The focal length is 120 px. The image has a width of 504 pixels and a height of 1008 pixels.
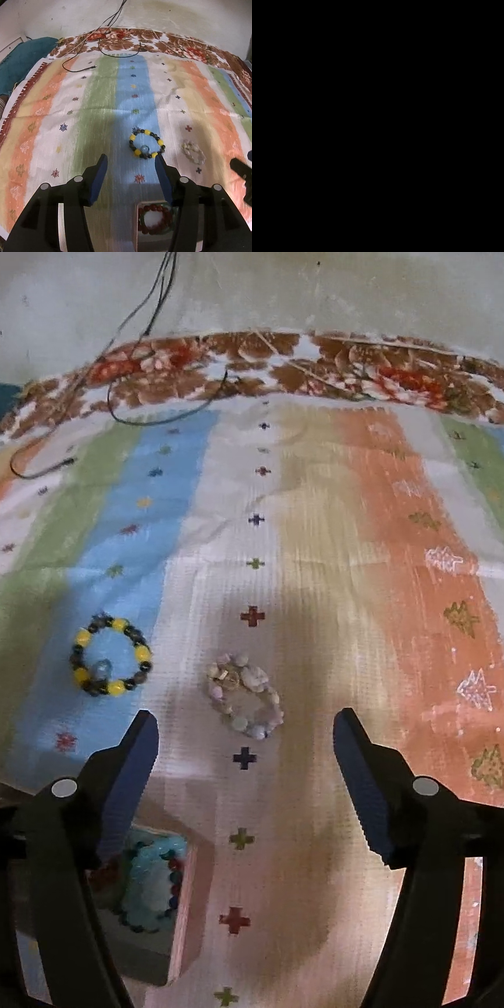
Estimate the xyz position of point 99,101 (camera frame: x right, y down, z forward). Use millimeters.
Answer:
(-79, -74, 340)

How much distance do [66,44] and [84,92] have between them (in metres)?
0.560

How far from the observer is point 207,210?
4.9cm

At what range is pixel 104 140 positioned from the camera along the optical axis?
10.63 inches

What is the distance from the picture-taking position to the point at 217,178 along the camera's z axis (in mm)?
208

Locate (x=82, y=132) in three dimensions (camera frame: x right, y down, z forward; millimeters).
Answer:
(-105, 15, 276)

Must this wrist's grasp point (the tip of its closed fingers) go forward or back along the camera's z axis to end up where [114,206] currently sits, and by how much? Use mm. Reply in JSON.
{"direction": "forward", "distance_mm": 59}

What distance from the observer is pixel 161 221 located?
0.536ft

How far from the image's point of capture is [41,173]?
0.211 meters

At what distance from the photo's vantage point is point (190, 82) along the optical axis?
405 millimetres

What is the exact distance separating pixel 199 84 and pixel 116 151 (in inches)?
16.69

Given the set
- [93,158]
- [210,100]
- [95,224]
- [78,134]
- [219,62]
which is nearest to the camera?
[95,224]

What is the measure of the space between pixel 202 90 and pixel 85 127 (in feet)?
1.444

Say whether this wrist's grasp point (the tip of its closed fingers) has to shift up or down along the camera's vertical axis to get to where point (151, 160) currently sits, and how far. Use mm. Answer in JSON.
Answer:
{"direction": "down", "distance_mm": 38}

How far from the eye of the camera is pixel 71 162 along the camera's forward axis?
233 mm

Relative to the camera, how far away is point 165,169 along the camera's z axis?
0.293ft

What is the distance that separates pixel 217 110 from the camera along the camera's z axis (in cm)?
33.1

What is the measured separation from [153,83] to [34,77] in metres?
0.577

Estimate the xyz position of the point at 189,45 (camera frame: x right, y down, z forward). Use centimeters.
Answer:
(42.8, -56.0, 59.4)

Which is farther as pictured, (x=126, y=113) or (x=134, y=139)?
(x=126, y=113)

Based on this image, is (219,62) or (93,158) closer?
(93,158)

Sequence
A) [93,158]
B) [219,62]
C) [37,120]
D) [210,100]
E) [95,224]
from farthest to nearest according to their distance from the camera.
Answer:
1. [219,62]
2. [210,100]
3. [37,120]
4. [93,158]
5. [95,224]

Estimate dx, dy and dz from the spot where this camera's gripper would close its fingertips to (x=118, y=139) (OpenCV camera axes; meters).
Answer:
(-0.021, -0.006, 0.144)

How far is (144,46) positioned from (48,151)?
2.279ft

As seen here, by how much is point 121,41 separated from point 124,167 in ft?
2.341

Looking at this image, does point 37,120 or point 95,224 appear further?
point 37,120

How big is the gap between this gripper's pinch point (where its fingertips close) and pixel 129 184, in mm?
118
